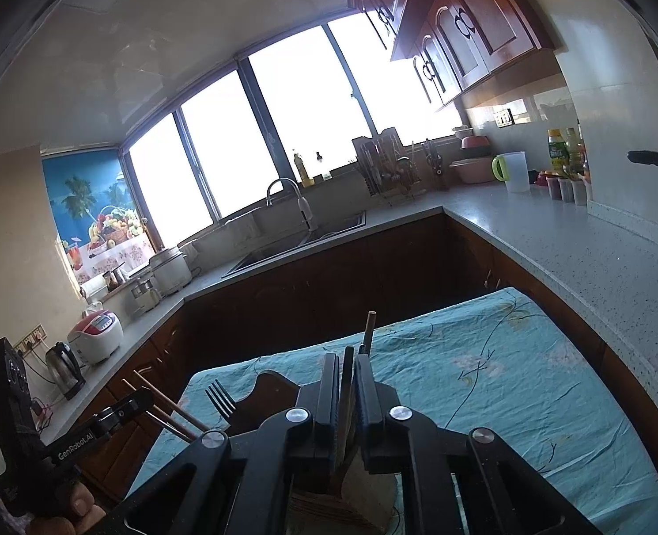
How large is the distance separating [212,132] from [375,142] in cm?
127.2

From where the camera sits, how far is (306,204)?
5.086ft

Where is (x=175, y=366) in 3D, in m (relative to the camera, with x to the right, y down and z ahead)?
(-0.789, 0.484, 1.164)

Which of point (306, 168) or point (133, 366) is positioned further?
point (306, 168)

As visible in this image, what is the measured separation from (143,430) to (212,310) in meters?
0.751

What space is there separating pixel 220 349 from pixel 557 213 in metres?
1.710

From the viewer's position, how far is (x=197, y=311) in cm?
140.6

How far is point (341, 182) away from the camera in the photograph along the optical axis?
1.590m

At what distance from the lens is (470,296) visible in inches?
37.90

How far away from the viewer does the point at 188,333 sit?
134.3 centimetres

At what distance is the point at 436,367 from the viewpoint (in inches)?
14.32

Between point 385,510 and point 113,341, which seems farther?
point 113,341

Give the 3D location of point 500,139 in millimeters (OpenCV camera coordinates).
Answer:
(950, -754, 1194)

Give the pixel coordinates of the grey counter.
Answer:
(577, 253)

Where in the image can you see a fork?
(220, 401)

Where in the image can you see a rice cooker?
(98, 335)

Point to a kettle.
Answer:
(65, 370)

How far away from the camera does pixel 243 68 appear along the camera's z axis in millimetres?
1551

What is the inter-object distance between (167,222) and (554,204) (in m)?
2.553

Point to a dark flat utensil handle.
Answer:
[348,364]

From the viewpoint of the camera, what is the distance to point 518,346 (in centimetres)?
32.1

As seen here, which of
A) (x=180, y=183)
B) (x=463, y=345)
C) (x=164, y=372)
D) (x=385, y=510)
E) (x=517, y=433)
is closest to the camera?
(x=385, y=510)
